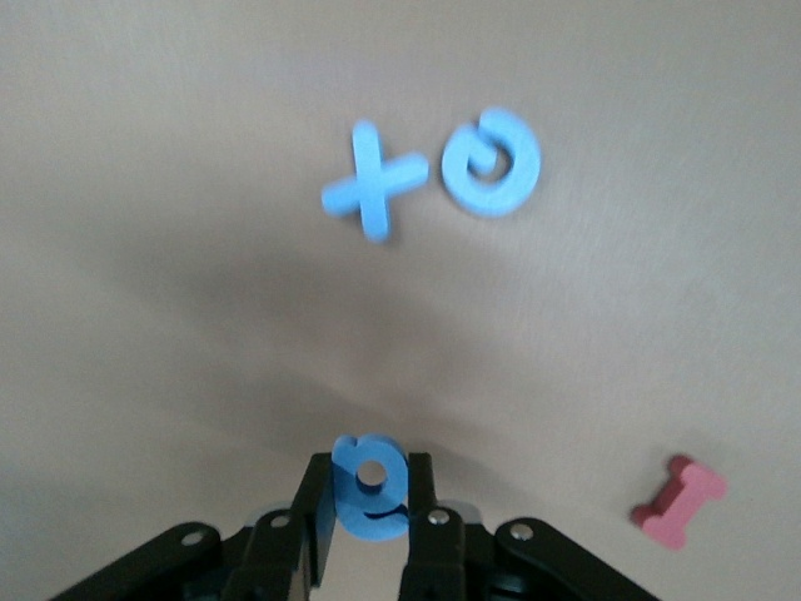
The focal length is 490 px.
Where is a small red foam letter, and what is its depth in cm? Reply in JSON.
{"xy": [678, 502], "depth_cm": 16.9}
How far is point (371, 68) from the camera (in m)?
0.165
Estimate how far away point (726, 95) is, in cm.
15.9
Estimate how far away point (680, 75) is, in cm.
15.9
